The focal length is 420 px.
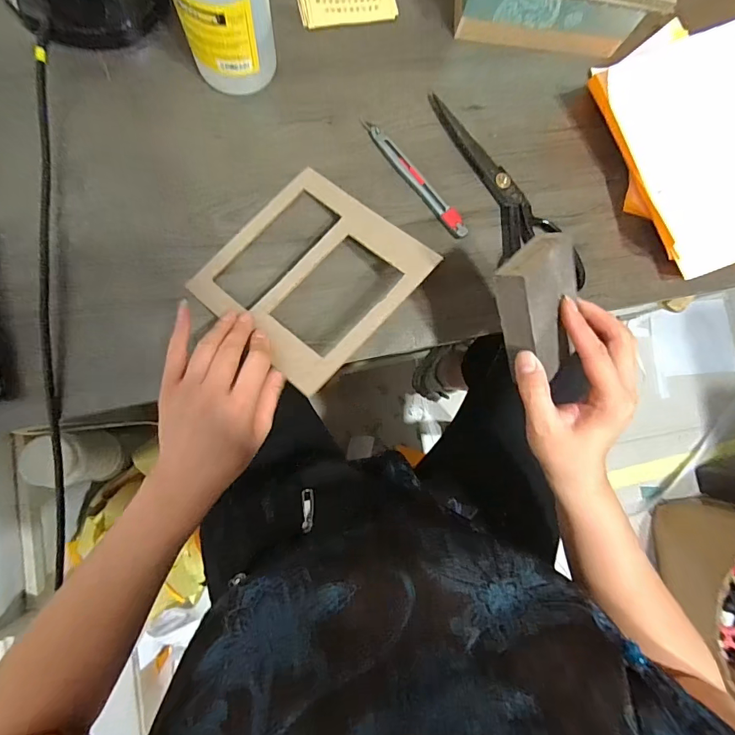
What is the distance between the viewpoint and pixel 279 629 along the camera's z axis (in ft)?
0.810

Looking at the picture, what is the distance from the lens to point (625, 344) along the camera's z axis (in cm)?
32.4

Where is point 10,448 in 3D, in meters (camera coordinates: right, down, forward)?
(-0.525, 0.119, 0.617)

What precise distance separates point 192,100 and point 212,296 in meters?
0.199

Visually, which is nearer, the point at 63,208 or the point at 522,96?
the point at 63,208

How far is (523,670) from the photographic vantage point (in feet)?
0.724

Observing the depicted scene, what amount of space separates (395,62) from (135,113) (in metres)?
0.264

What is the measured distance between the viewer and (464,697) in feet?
0.674

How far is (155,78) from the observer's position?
40.5cm

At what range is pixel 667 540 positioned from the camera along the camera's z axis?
1.085 metres

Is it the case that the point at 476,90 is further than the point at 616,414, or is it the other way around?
the point at 476,90

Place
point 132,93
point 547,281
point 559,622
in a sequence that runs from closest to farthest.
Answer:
point 559,622, point 547,281, point 132,93

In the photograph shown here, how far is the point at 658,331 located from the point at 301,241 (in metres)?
1.222

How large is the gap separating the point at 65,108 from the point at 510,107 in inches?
17.34

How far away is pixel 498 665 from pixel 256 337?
0.276 meters

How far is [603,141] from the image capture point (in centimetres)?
45.7

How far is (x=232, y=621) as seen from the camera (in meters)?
0.260

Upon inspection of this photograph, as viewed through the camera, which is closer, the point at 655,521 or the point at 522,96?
the point at 522,96

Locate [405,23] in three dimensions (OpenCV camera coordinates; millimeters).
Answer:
(40, -362, 435)

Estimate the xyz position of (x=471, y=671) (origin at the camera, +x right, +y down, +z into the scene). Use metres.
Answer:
(0.054, 0.157, 0.222)

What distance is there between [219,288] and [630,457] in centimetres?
124.0

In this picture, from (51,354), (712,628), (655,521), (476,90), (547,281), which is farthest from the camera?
(655,521)

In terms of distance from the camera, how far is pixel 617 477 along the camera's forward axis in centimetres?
120.4
